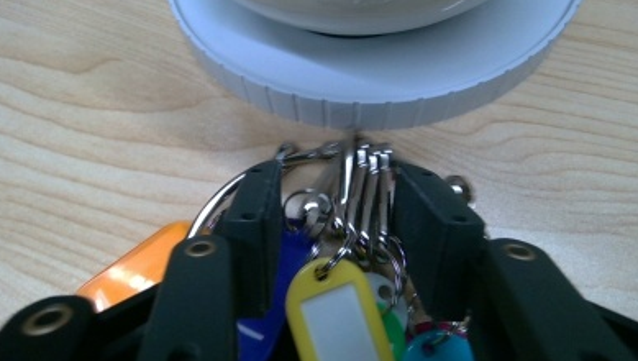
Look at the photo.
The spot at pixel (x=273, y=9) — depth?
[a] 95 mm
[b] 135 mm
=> a
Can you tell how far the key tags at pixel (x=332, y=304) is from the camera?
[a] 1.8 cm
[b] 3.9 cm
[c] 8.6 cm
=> c
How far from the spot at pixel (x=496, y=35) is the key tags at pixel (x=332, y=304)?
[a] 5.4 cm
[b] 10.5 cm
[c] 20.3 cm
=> b
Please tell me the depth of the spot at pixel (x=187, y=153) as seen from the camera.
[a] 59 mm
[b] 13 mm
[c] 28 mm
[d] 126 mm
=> d
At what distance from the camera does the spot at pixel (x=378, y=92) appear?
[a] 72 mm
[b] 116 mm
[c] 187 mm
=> b
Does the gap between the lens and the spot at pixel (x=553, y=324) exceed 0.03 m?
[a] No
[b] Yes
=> b
